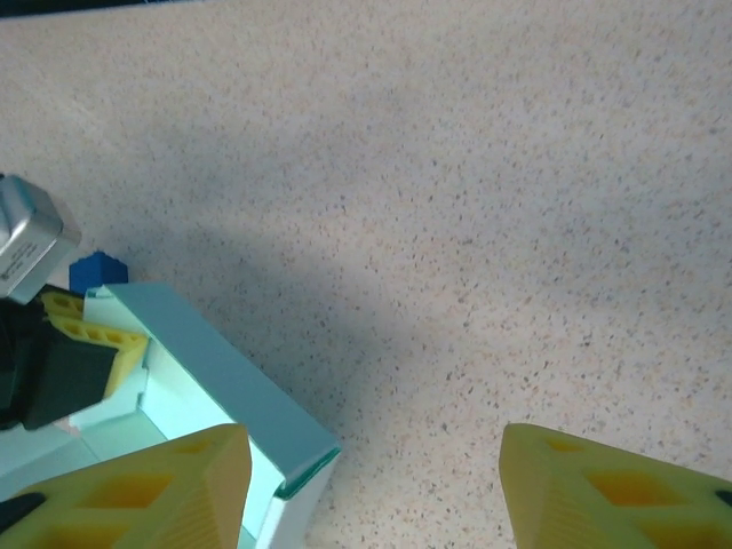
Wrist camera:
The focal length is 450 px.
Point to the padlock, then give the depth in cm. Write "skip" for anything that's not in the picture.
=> skip
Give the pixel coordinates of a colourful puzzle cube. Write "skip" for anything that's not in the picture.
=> skip
